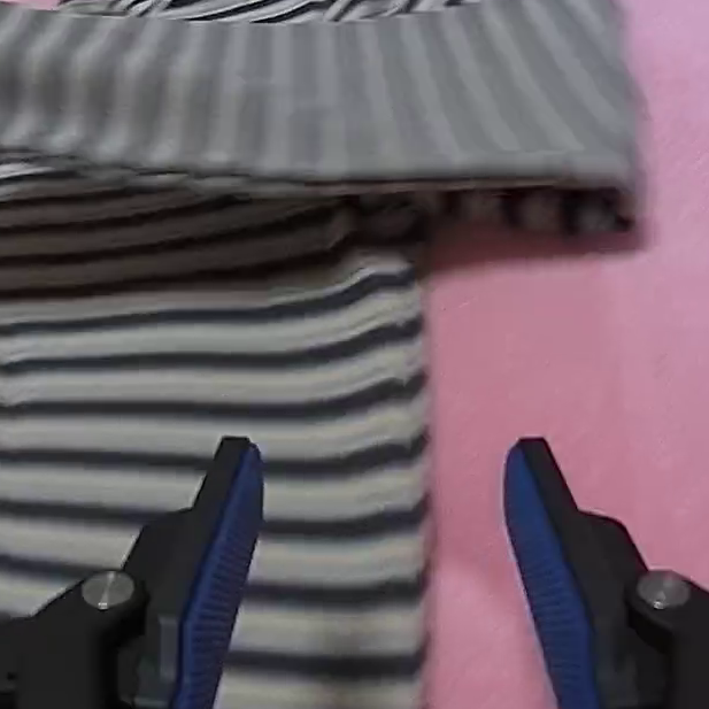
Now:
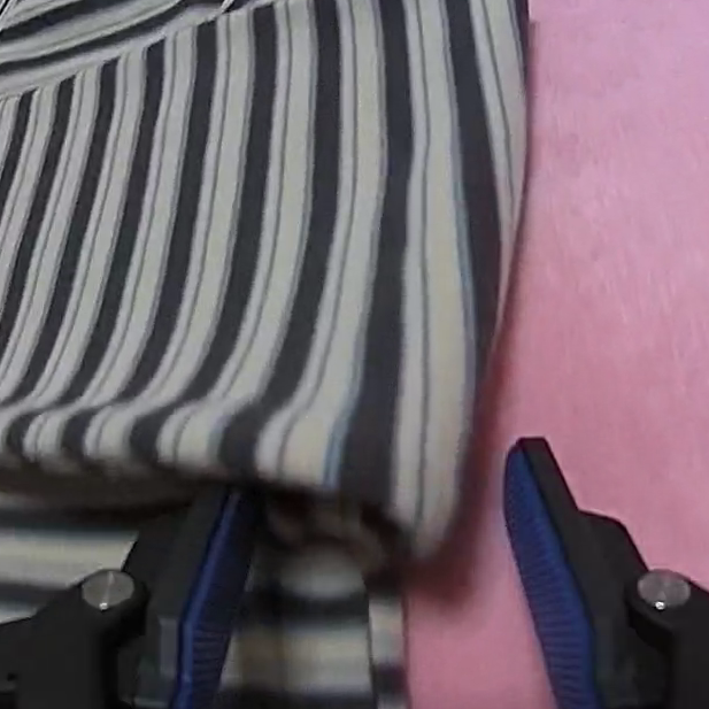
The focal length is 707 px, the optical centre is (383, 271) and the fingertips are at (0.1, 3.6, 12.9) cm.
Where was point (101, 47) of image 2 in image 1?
[248, 11]
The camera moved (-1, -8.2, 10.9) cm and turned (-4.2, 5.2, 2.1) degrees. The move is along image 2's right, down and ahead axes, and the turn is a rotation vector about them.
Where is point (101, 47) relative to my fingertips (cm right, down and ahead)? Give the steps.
In image 1: (248, 11)
Lens distortion: large, but it has little effect on this depth
Without the rotation = (248, 11) rotated by (4.2, -5.2, -2.1) degrees = (164, -50)
Shift in y = -50 - 47 = -97 px
Pixels from centre = -50 - 271 = -321 px
Depth = (focal length · move down - pixels from centre · move ahead) / shift = (707 · (-8.2) - (-321) · 10.9) / (-97) = (-5797.4 - (-3498.9)) / (-97) = -2298.5 / (-97) = 23.7 cm
Right of the camera ≈ -10.4 cm
Down from the camera ≈ -8.3 cm
From the fingertips = (right, down, depth) - fingertips = (-10.4, -8.3, 23.7) - (0.1, 3.6, 12.9) = (-10.5, -11.9, 10.8) cm
Would the fingertips close on that exact spot? no
